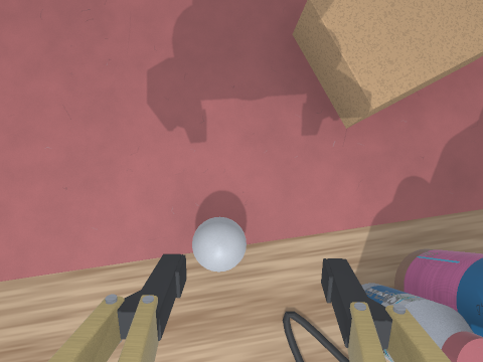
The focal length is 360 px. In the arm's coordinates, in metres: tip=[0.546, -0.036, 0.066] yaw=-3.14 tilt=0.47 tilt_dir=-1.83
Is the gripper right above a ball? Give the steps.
Ball: at (218, 244)
Spot straight below the gripper: (238, 255)
Error right in the image ≈ -0.015 m
Error up in the image ≈ 0.008 m
Image right, in the arm's axes = (cos(yaw), sin(yaw)) = (cos(-3.14), sin(-3.14)) = (-1.000, -0.002)
Image up, in the arm's axes = (-sin(yaw), cos(yaw)) = (0.002, -1.000)
Move = error right × image right + error up × image up = -0.015 × (-1.000, -0.002) + 0.008 × (0.002, -1.000) = (0.015, -0.008) m
Target = tip + move = (0.546, -0.036) + (0.015, -0.008) = (0.561, -0.044) m
Length of the move = √(0.015² + (-0.008)²) = 0.017 m
Lined up (within 0.02 m)? 0.017 < 0.02, so yes
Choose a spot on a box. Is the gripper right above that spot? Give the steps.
Box: at (394, 46)
Spot straight below the gripper: (238, 255)
Error right in the image ≈ 0.119 m
Error up in the image ≈ 0.166 m
Image right, in the arm's axes = (cos(yaw), sin(yaw)) = (cos(-3.14), sin(-3.14)) = (-1.000, -0.002)
Image up, in the arm's axes = (-sin(yaw), cos(yaw)) = (0.002, -1.000)
Move = error right × image right + error up × image up = 0.119 × (-1.000, -0.002) + 0.166 × (0.002, -1.000) = (-0.119, -0.166) m
Target = tip + move = (0.546, -0.036) + (-0.119, -0.166) = (0.427, -0.202) m
Length of the move = √((-0.119)² + (-0.166)²) = 0.204 m
Lined up (within 0.02 m)? 0.204 ≥ 0.02, so no
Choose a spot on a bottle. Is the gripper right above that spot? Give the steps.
Bottle: at (440, 326)
Spot straight below the gripper: (238, 255)
Error right in the image ≈ 0.113 m
Error up in the image ≈ -0.034 m
Image right, in the arm's axes = (cos(yaw), sin(yaw)) = (cos(-3.14), sin(-3.14)) = (-1.000, -0.002)
Image up, in the arm's axes = (-sin(yaw), cos(yaw)) = (0.002, -1.000)
Move = error right × image right + error up × image up = 0.113 × (-1.000, -0.002) + (-0.034) × (0.002, -1.000) = (-0.113, 0.034) m
Target = tip + move = (0.546, -0.036) + (-0.113, 0.034) = (0.433, -0.002) m
Length of the move = √((-0.113)² + 0.034²) = 0.118 m
Lined up (within 0.02 m)? 0.118 ≥ 0.02, so no
